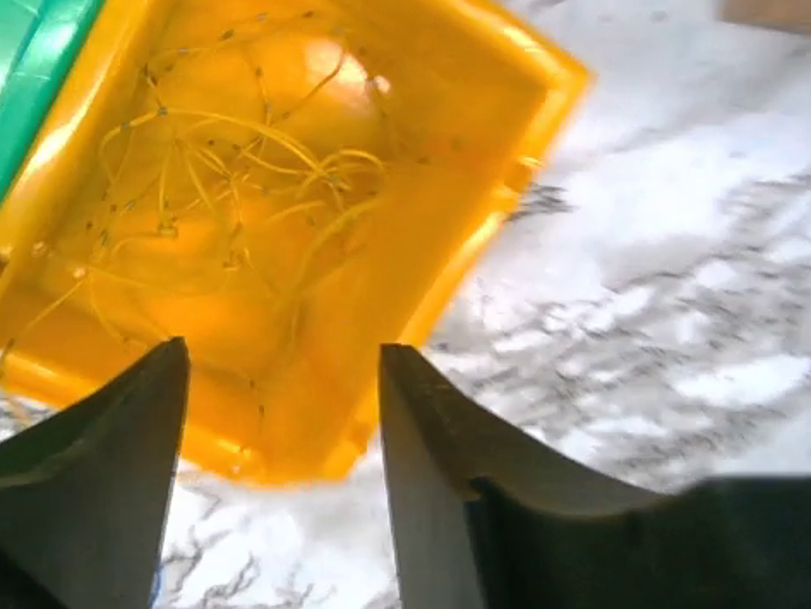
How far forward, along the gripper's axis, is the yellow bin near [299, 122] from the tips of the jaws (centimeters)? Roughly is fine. ~12 cm
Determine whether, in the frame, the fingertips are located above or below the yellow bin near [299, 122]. below
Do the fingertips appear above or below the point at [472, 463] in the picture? above
